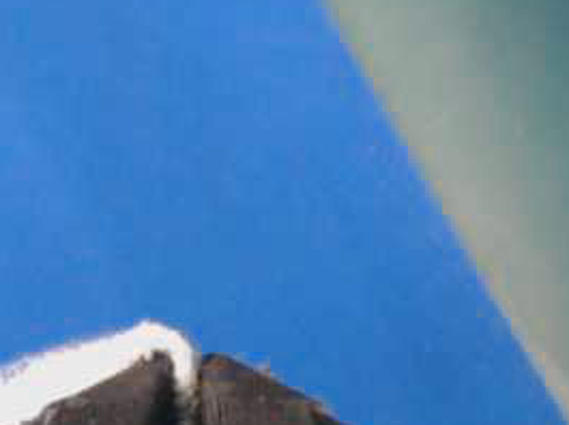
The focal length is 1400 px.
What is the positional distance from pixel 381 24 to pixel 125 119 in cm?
7.8

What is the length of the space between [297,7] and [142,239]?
8.7 cm

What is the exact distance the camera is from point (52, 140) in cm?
35.8

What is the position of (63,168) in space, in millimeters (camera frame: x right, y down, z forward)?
(-56, -11, 355)

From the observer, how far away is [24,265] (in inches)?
13.33

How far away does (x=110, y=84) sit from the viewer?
1.214 feet

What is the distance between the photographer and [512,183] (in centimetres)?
37.3

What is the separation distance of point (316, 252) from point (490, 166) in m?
0.055

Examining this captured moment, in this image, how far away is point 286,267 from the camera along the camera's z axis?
0.351 m

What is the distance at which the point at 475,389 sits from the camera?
342mm

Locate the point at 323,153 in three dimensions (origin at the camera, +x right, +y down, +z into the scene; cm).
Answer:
(1.0, -1.5, 37.0)

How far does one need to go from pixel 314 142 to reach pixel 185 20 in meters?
0.050

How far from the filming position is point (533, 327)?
35.3cm

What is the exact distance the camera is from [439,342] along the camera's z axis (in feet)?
1.139

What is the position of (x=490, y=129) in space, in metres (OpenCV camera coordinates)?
(0.055, -0.022, 0.380)

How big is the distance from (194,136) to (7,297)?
2.66 inches

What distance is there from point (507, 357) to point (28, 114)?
13.7 centimetres

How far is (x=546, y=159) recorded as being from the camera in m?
0.378
